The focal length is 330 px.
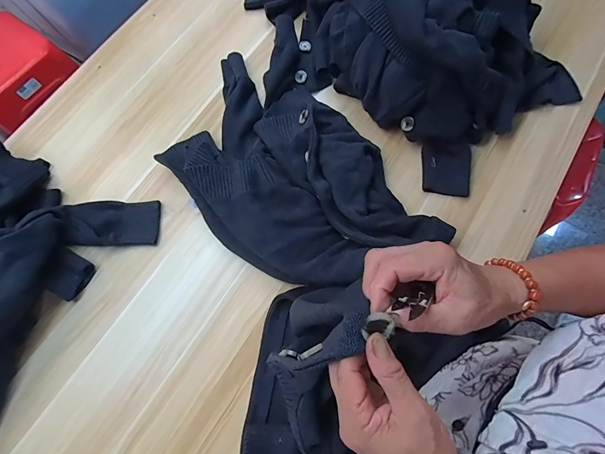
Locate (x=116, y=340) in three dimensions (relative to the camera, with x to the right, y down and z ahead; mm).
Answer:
(-302, 183, 534)

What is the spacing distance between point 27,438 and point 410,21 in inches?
34.96

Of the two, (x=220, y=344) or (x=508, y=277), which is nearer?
(x=508, y=277)

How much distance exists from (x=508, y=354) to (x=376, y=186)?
0.33 m

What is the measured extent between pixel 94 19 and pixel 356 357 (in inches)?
54.61

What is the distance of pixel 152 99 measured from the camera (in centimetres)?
73.5

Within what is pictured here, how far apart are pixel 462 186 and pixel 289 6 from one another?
548mm

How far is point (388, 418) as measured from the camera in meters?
0.24

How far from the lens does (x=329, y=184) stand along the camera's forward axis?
23.25 inches

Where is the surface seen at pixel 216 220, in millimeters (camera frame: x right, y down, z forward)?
(-154, -12, 590)

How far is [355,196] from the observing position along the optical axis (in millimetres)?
583

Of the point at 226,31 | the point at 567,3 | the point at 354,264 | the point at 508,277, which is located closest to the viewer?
the point at 508,277

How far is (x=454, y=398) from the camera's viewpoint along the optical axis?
1.231 ft

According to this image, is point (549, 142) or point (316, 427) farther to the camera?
point (549, 142)

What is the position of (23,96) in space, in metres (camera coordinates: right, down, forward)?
(-0.892, -0.417, 1.051)

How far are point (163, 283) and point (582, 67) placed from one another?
4.593 feet

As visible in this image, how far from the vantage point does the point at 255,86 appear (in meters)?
0.70

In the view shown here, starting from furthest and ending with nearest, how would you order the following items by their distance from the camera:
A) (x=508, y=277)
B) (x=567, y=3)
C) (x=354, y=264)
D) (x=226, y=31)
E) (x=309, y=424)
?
(x=567, y=3) > (x=226, y=31) > (x=354, y=264) > (x=309, y=424) > (x=508, y=277)

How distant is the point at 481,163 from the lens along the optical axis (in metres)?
0.64

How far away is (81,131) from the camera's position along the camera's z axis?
709 mm

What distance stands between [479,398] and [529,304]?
0.14m

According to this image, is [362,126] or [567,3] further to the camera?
[567,3]

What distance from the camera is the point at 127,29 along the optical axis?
76.3cm
